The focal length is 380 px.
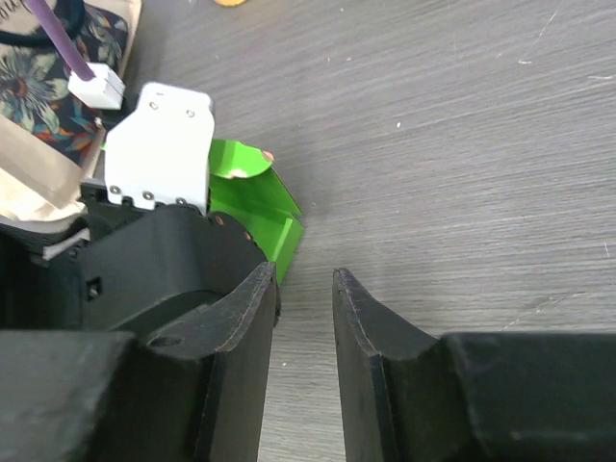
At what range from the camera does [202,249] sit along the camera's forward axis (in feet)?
0.487

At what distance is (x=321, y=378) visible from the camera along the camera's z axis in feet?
0.860

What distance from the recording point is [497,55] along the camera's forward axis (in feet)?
0.906

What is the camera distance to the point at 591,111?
23.6 centimetres

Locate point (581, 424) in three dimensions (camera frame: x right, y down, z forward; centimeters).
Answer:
(2.2, 1.6, 3.0)

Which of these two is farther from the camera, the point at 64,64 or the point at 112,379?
the point at 64,64

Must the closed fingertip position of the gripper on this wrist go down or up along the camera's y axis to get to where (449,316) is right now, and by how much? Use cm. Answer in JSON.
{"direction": "down", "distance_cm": 3.6}

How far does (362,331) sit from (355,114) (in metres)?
0.265

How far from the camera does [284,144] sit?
34.4 centimetres

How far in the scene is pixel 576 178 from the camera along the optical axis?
0.228 m

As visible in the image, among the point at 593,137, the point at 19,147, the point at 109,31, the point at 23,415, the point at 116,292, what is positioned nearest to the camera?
the point at 23,415

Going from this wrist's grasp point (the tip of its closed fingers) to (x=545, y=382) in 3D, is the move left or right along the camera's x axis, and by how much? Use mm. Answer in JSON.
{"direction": "right", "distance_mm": 23}

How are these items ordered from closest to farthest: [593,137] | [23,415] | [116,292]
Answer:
[23,415]
[116,292]
[593,137]

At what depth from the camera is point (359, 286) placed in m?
0.121

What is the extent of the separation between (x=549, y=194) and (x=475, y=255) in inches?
2.27

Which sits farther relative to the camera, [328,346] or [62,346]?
[328,346]

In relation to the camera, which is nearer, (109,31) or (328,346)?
(328,346)

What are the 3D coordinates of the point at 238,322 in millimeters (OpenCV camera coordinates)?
(-17, 22, 89)

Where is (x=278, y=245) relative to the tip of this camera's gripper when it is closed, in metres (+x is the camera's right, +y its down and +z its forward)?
(-0.020, -0.007, 0.132)

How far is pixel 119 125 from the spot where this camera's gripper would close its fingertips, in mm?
127

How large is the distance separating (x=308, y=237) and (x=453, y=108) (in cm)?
14.7

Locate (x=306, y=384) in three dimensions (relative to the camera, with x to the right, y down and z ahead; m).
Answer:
(-0.002, 0.109, 0.266)

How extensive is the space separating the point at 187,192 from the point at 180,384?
16.6 cm

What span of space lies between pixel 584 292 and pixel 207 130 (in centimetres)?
23.1

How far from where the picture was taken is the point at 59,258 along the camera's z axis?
0.162 m

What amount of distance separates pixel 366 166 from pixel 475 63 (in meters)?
0.112

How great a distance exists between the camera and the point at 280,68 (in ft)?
1.238
